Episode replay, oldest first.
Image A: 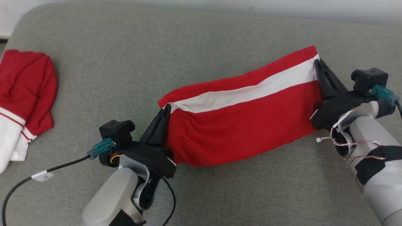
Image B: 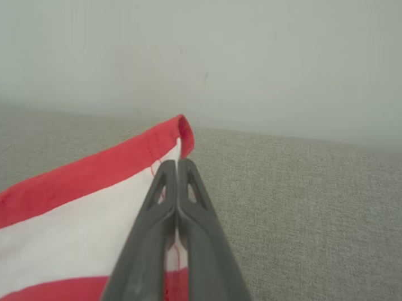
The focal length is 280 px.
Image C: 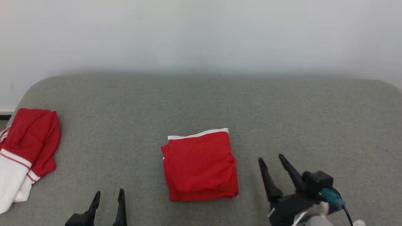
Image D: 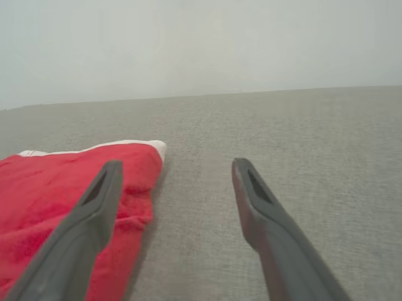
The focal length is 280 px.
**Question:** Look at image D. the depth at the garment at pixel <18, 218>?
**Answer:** about 17 cm

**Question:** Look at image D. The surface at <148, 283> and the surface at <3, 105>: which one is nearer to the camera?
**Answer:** the surface at <148, 283>

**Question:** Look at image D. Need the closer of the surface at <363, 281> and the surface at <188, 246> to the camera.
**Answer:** the surface at <363, 281>

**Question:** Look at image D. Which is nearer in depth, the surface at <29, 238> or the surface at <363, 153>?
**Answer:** the surface at <29, 238>

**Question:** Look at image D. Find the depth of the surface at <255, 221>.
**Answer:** about 8 cm

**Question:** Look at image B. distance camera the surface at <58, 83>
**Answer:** about 45 cm

